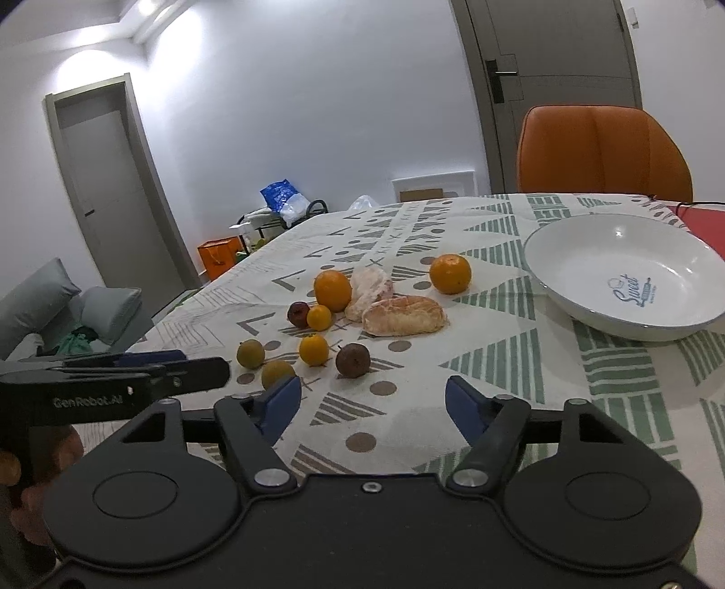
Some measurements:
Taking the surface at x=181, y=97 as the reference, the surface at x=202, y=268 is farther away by 0.74 m.
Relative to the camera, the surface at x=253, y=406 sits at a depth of 0.10 m.
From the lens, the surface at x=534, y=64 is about 1.20 m away.
